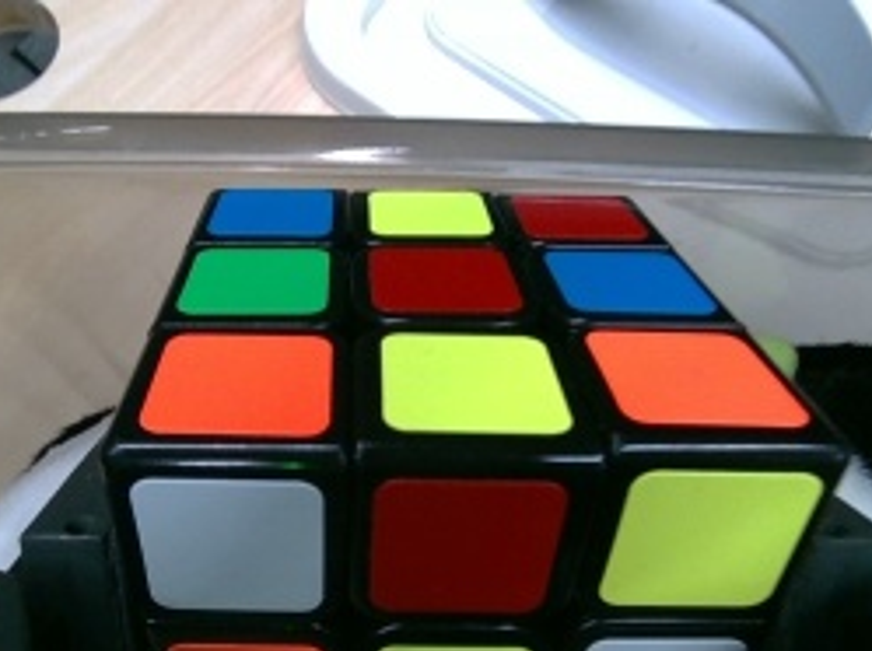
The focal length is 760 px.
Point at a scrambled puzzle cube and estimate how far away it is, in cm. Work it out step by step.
Pixel: (460, 523)
Opposite edges: (115, 495), (811, 527)
Apparent size = √((811 − 115)² + (527 − 495)²) = 697 px
True size ≈ 5.6 cm
Distance from the camera = focal length × true size ÷ apparent size = 760 × 5.6 ÷ 697 = 6.1 cm
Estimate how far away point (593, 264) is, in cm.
7.6
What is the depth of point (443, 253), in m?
0.078
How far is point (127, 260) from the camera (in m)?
0.121
